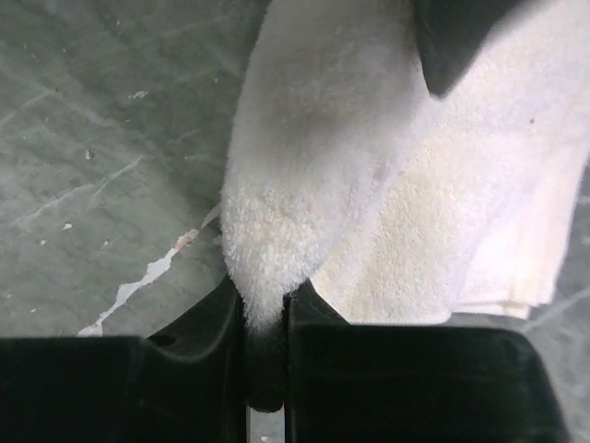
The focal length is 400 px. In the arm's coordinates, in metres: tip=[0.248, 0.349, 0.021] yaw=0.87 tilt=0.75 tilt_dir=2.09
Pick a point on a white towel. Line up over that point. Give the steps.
White towel: pixel (400, 191)
Where the gripper would land: (264, 259)
Offset right in the picture: about 0.055 m
Offset up in the picture: about 0.028 m
Picture right, in the arm's axes = (cos(yaw), sin(yaw)) = (cos(0.87), sin(0.87)) = (0.645, 0.764)
Picture up, in the arm's axes = (-sin(yaw), cos(yaw)) = (-0.764, 0.645)
Move = offset right * picture right + offset up * picture up = 0.055 * (0.645, 0.764) + 0.028 * (-0.764, 0.645) = (0.014, 0.060) m
New position = tip + move = (0.248, 0.349) + (0.014, 0.060) = (0.262, 0.409) m
Length of the move = sqrt(0.014^2 + 0.060^2) = 0.062 m
Lined up before moving (within 0.02 m)? 0.062 >= 0.02, so no
